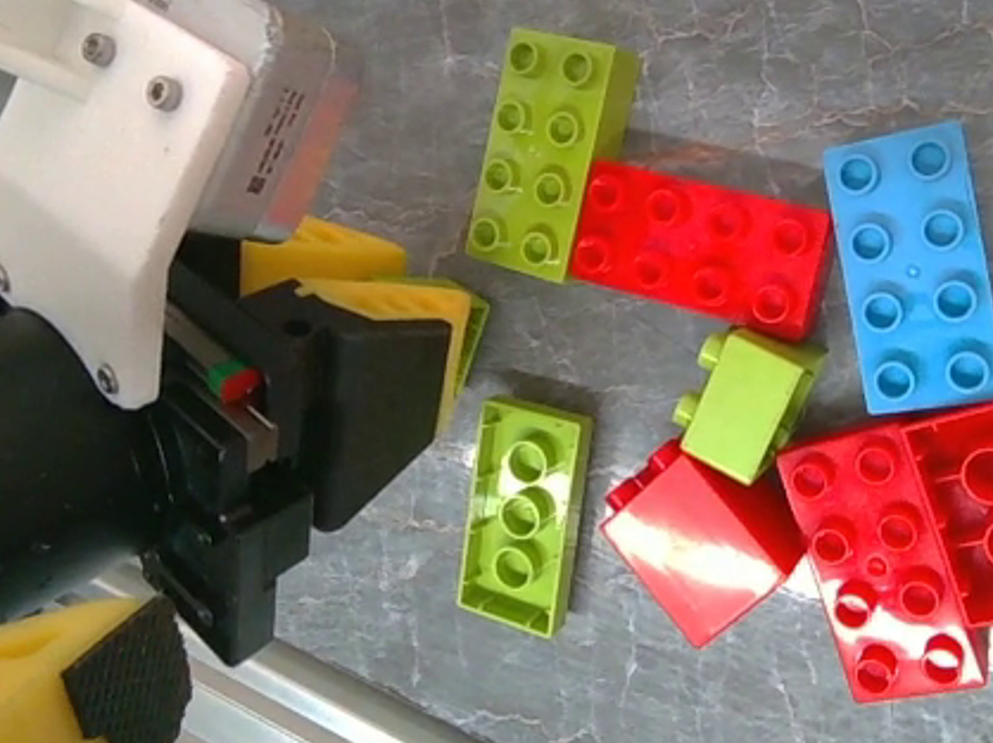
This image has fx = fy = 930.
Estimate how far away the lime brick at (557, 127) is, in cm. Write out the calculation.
Physical span ≈ 6.2 cm
Opposite edges: (523, 272), (578, 41)
Apparent span = √((578 − 523)² + (272 − 41)²) = 237 px
Distance from the camera = focal length × physical span / apparent span = 930 × 6.2 / 237 = 24.3 cm
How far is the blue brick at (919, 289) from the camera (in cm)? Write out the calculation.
Physical span ≈ 6.3 cm
Opposite edges: (891, 135), (940, 406)
Apparent span = √((940 − 891)² + (406 − 135)²) = 275 px
Distance from the camera = focal length × physical span / apparent span = 930 × 6.3 / 275 = 21.3 cm
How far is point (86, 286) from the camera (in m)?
0.164
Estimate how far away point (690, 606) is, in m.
0.226
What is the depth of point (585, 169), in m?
0.243
